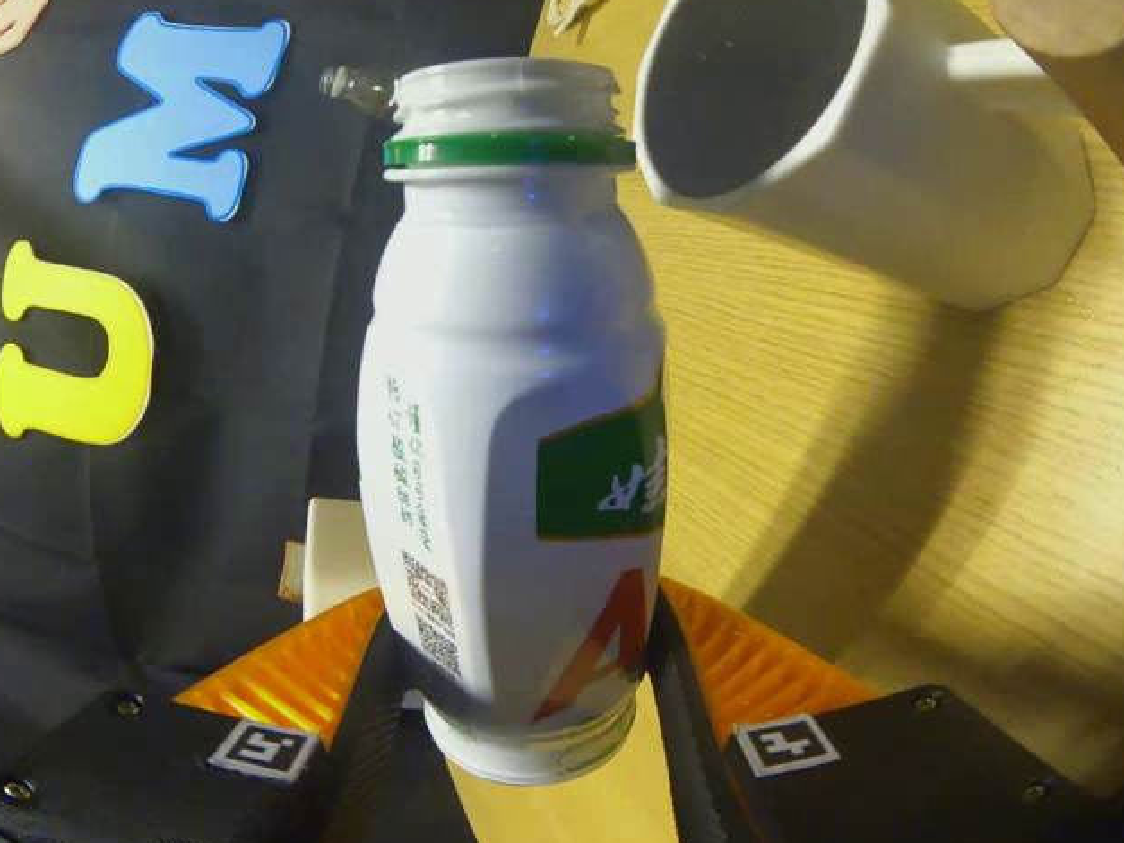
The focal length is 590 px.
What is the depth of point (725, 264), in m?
0.28
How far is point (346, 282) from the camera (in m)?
0.75
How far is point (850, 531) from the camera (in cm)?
19.2
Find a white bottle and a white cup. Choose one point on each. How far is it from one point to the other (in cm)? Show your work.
White bottle: pixel (515, 454), depth ≈ 8.4 cm
White cup: pixel (857, 126), depth ≈ 8.7 cm
Gap across the image ≈ 8.8 cm
Depth gap = 8.7 - 8.4 = 0.3 cm
Distance = √(gap across the image² + depth gap²) = √(8.8² + 0.3²) = 8.8 cm
